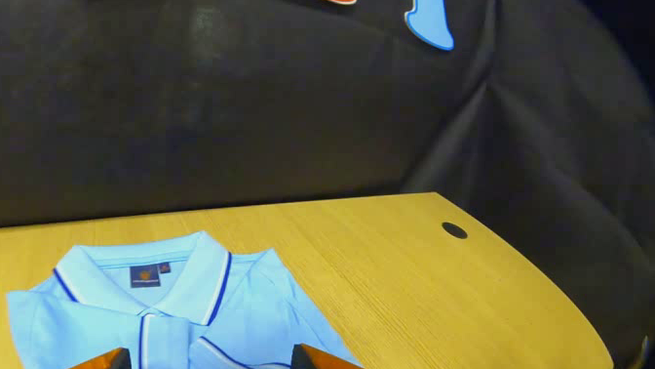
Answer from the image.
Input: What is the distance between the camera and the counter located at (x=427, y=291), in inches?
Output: About 12.4in.
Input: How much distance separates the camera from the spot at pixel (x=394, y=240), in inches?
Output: About 15.6in.
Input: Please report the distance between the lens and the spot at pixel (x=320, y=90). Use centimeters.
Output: About 36.2cm.
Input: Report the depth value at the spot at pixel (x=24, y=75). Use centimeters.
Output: About 15.8cm.
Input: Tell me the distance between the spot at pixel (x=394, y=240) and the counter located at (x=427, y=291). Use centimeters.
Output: About 9.8cm.
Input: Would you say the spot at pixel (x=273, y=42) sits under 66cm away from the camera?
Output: Yes.
